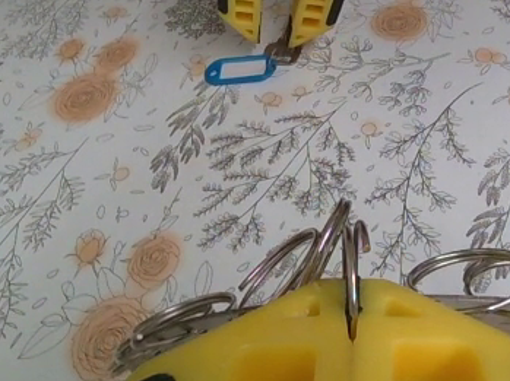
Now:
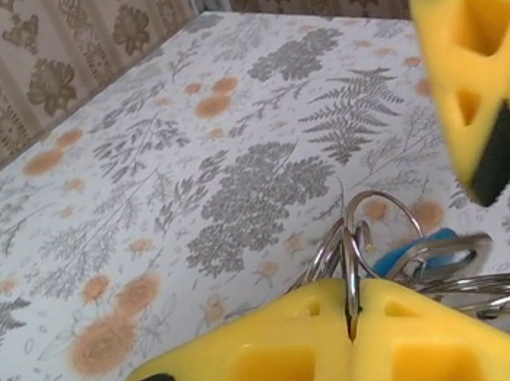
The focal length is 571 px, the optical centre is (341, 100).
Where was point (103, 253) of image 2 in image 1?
[75, 19]
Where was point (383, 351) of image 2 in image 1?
on the gripper
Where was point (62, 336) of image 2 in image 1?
[40, 90]
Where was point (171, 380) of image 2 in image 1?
on the gripper
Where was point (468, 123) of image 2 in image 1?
moved
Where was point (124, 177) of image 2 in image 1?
out of view
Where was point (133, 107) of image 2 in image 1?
out of view
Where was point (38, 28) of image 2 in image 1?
out of view
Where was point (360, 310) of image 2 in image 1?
on the gripper
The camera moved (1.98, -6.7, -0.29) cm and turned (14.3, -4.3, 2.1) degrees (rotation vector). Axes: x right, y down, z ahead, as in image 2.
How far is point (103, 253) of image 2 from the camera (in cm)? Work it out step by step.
In image 1: (75, 19)
Lens distortion: small
Corrected for the turn = (75, 19) rotated by (-14.3, 4.3, -2.1) degrees = (126, 171)
Parallax in y = 171 - 253 = -82 px
Pixels from centre = 171 - 100 = 71 px
Depth = (focal length * move down - pixels from centre * move ahead) / parallax = (571 * (-6.7) - 71 * (-0.29)) / (-82) = (-3825.7 - (-20.59)) / (-82) = -3805.11 / (-82) = 46.4 cm
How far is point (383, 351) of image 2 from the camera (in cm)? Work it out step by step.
In image 1: it moves with the camera, so can't triangulate
Depth by eye ≈ 6.9 cm
